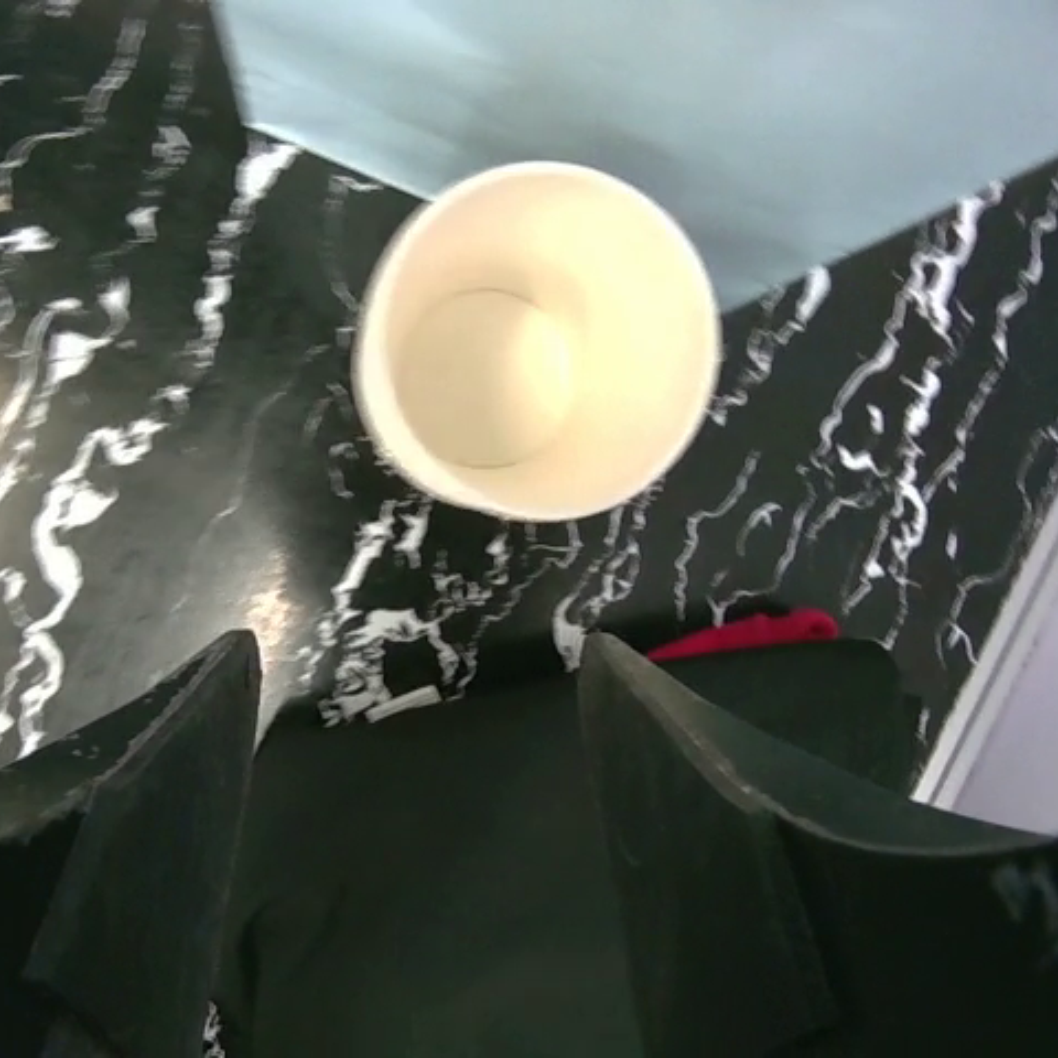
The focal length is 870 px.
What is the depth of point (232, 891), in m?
0.329
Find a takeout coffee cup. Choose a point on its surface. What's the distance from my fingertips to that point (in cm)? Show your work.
Where the fingertips would meet: pixel (417, 651), depth ≈ 14.9 cm
Takeout coffee cup: pixel (538, 342), depth ≈ 29.8 cm
Forward = object depth − fingertip depth = 29.8 − 14.9 = 14.9 cm
Right of the fingertips ≈ 4.0 cm
Down from the fingertips ≈ -8.7 cm
Distance = √(forward² + right² + down²) = √(14.9² + 4.0² + (-8.7)²) = 17.7 cm
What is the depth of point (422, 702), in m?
0.371
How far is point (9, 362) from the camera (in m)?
0.349
